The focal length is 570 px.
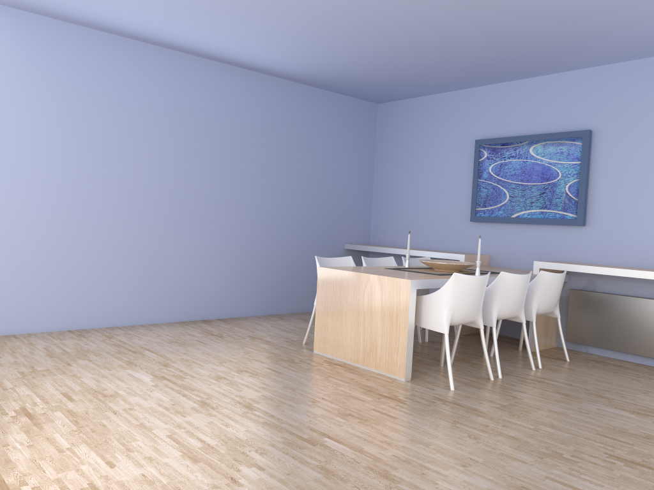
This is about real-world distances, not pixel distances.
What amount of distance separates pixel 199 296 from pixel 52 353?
1861 mm

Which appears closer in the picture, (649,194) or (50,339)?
(50,339)

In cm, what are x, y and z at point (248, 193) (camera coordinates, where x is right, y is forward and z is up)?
(-87, 622, 57)

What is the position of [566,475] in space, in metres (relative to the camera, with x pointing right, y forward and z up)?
(1.08, 2.55, -1.04)

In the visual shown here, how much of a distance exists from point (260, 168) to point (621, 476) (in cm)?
467

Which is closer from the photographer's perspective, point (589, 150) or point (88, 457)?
point (88, 457)

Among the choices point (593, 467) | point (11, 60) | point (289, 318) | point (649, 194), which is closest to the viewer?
point (593, 467)

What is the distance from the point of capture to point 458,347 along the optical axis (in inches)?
207

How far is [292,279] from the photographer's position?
669 centimetres

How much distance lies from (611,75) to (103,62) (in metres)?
4.64

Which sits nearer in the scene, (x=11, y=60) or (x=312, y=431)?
(x=312, y=431)

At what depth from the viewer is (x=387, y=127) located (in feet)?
24.0

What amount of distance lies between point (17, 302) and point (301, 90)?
147 inches

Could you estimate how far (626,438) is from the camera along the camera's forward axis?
3075mm

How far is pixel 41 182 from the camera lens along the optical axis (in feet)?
15.9

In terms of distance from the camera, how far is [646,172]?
4984 millimetres

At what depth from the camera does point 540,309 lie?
4.74 meters

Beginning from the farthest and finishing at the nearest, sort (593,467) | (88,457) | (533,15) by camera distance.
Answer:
1. (533,15)
2. (593,467)
3. (88,457)

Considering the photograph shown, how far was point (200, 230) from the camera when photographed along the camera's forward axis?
5.86 meters

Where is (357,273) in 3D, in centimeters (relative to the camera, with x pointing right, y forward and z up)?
(23, 435, -22)

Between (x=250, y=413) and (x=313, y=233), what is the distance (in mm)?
3884

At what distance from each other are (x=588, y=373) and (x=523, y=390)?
3.12 feet

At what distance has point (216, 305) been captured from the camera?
6048 millimetres
